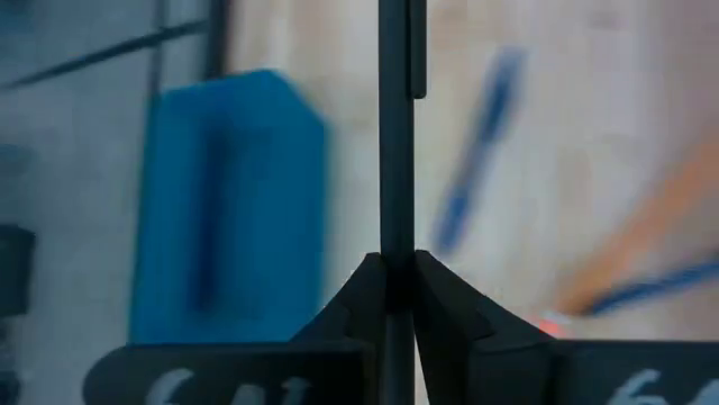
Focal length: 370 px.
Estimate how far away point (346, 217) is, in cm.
26.1
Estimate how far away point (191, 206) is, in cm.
29.7
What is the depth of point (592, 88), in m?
0.203
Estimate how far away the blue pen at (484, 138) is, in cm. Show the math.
Physical size ≈ 13.4 cm
Edges: (445, 254), (516, 49)
Apparent size = √((516 − 445)² + (254 − 49)²) = 217 px
Distance from the camera = focal length × physical size / apparent size = 370 × 13.4 / 217 = 22.8 cm
